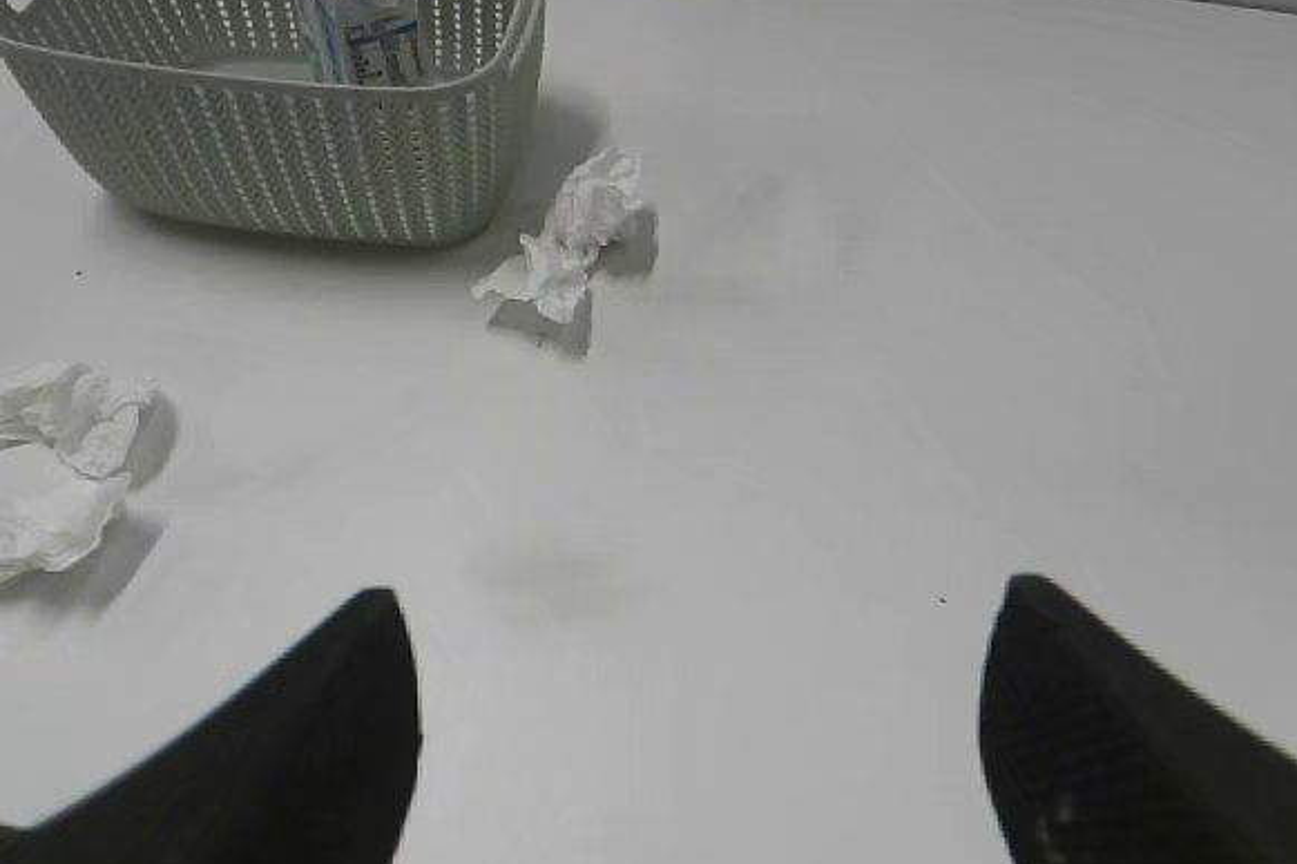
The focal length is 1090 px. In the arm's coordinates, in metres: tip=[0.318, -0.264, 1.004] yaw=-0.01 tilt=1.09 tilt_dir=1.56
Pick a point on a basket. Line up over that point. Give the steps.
Basket: at (268, 150)
Spot straight below the gripper: below the image
Error right in the image ≈ -0.161 m
Error up in the image ≈ 0.294 m
Image right, in the arm's axes = (cos(yaw), sin(yaw)) = (cos(-0.01), sin(-0.01)) = (1.000, -0.010)
Image up, in the arm's axes = (-sin(yaw), cos(yaw)) = (0.010, 1.000)
Move = error right × image right + error up × image up = -0.161 × (1.000, -0.010) + 0.294 × (0.010, 1.000) = (-0.158, 0.296) m
Goal = tip + move = (0.318, -0.264) + (-0.158, 0.296) = (0.160, 0.032) m
Length of the move = √((-0.158)² + 0.296²) = 0.336 m
Already lined up (within 0.02 m)? 0.336 ≥ 0.02, so no
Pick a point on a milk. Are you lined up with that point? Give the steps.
Milk: at (360, 14)
Spot straight below the gripper: below the image
Error right in the image ≈ -0.134 m
Error up in the image ≈ 0.360 m
Image right, in the arm's axes = (cos(yaw), sin(yaw)) = (cos(-0.01), sin(-0.01)) = (1.000, -0.010)
Image up, in the arm's axes = (-sin(yaw), cos(yaw)) = (0.010, 1.000)
Move = error right × image right + error up × image up = -0.134 × (1.000, -0.010) + 0.360 × (0.010, 1.000) = (-0.130, 0.361) m
Goal = tip + move = (0.318, -0.264) + (-0.130, 0.361) = (0.188, 0.097) m
Length of the move = √((-0.130)² + 0.361²) = 0.384 m
Lined up (within 0.02 m)? 0.384 ≥ 0.02, so no
